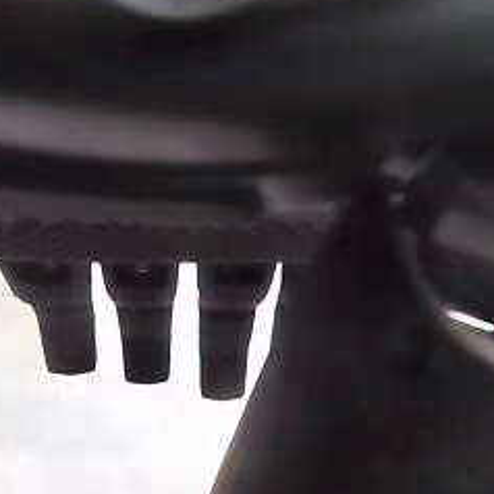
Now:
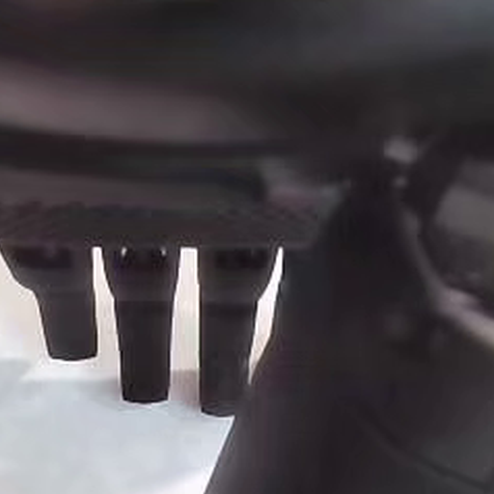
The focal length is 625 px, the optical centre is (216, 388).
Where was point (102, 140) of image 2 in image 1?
on the gripper
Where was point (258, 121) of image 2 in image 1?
on the gripper
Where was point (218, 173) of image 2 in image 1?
on the gripper
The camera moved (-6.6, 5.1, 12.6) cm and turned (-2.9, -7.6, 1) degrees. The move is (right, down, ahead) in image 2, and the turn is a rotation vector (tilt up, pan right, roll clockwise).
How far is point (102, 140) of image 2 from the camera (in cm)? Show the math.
Match in image 1: it moves with the camera, so can't triangulate
Depth by eye ≈ 5.5 cm
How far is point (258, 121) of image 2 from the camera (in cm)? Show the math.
Match in image 1: it moves with the camera, so can't triangulate
Depth by eye ≈ 5.4 cm
